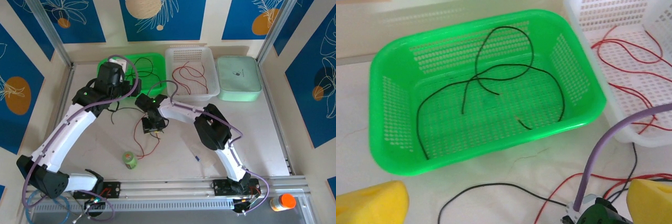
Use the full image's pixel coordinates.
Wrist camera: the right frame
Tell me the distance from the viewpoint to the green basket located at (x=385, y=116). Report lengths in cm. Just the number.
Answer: 35.1
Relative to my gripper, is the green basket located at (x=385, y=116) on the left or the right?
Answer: left
